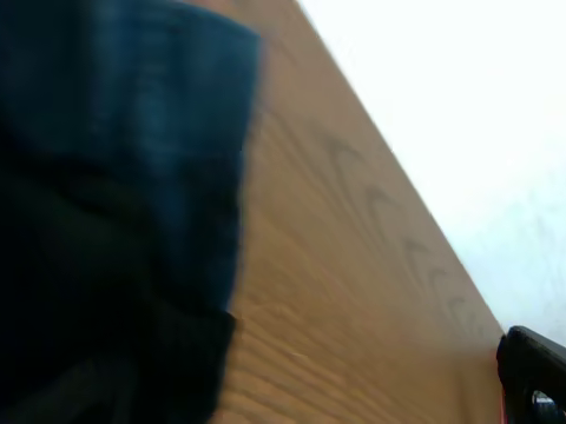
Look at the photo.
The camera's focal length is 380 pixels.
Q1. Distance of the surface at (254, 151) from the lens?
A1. 27.2 cm.

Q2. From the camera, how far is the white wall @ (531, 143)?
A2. 39.7 cm.

